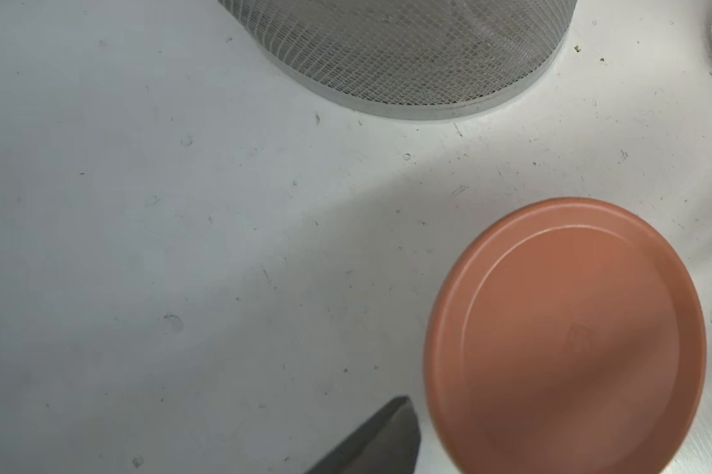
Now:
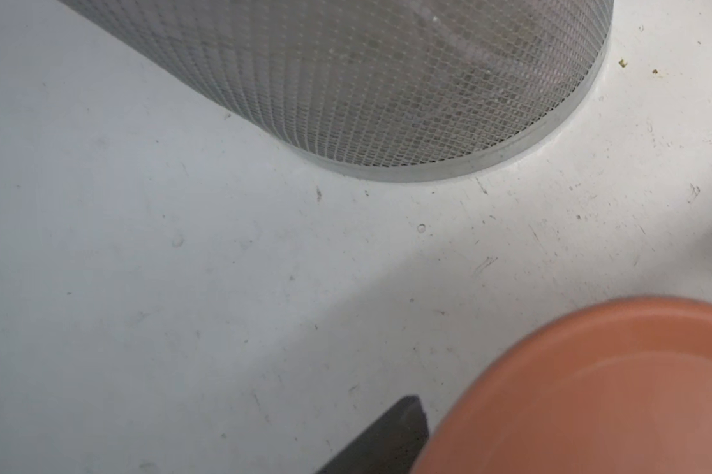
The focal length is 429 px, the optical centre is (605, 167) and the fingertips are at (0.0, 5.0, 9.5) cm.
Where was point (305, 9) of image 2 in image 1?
out of view
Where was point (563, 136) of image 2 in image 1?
[526, 99]
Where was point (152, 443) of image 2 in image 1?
[173, 300]
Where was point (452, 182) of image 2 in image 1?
[434, 123]
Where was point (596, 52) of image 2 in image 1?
[559, 38]
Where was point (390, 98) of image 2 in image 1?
[417, 53]
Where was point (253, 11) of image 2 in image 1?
out of view
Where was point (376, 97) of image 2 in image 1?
[408, 51]
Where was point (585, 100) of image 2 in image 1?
[546, 73]
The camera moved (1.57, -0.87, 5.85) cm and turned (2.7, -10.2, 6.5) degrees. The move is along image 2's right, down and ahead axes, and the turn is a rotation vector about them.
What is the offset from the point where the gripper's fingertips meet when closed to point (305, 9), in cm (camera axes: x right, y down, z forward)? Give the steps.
Match in image 1: out of view, so can't triangulate
Depth ≈ 8.9 cm
Right of the camera ≈ -6.3 cm
Down from the camera ≈ -3.1 cm
Offset = (right, down, depth) - fingertips = (-6.3, -3.1, 8.9) - (0.0, 5.0, 9.5) = (-6.3, -8.1, -0.6) cm
Would closing now pinch that exact spot? no
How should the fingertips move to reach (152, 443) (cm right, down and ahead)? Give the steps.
Match in image 1: (173, 300)
Lens distortion: small
With the camera's turn undone = (173, 300) rotated by (-2.7, 10.2, -6.5) degrees = (315, 341)
Disparity in x = 315 - 152 = 163 px
Pixels from centre = 315 - 605 = -290 px
Depth = (focal length * move right - pixels from centre * move ahead) / disparity = (429 * 1.57 - (-290) * 5.85) / 163 = (673.53 - (-1696.5)) / 163 = 2370.03 / 163 = 14.5 cm
Right of the camera ≈ -15.5 cm
Down from the camera ≈ 8.7 cm
Offset = (right, down, depth) - fingertips = (-15.5, 8.7, 14.5) - (0.0, 5.0, 9.5) = (-15.5, 3.7, 5.0) cm
Would closing now pinch that exact spot? no
